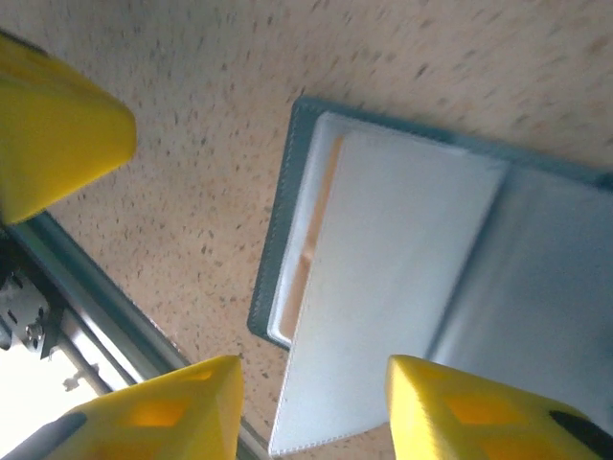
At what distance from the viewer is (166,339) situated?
22.4 centimetres

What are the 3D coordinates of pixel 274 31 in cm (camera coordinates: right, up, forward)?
(-1.3, 8.1, 14.9)

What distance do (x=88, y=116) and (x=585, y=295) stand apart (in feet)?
0.48

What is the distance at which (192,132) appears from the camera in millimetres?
181

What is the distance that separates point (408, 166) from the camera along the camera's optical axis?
0.12 m

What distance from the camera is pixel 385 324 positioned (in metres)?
0.13

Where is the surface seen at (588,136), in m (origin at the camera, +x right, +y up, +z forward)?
(0.080, 0.028, 0.106)

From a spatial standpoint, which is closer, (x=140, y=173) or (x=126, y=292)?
(x=140, y=173)

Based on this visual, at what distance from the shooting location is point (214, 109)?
171mm

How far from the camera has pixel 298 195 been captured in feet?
0.50

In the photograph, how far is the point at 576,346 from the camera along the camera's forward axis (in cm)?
10.9

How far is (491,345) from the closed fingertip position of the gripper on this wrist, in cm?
6.5

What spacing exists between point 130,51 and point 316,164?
124 mm

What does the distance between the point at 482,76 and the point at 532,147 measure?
27 mm

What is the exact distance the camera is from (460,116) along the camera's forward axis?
4.79 inches

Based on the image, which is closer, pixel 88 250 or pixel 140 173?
pixel 140 173

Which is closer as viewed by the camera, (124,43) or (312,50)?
(312,50)

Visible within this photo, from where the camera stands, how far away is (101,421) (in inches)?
2.43

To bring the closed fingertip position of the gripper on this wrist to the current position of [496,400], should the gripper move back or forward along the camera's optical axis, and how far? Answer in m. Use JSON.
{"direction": "back", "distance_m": 0.025}

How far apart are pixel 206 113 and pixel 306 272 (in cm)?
8.8

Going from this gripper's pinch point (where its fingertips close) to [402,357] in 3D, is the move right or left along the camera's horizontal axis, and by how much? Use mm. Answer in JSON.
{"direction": "right", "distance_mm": 20}

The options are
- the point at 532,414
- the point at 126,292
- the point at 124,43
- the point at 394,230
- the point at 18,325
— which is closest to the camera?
the point at 532,414

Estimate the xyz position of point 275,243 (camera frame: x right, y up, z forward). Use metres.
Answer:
(-0.014, -0.004, 0.161)

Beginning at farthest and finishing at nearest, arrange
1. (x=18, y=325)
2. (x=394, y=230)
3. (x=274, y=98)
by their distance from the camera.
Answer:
(x=18, y=325) → (x=274, y=98) → (x=394, y=230)

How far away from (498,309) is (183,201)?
0.15 meters

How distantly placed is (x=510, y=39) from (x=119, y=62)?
0.607 feet

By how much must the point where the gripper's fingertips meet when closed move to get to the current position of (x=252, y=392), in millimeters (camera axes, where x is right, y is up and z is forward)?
(-30, -48, 102)
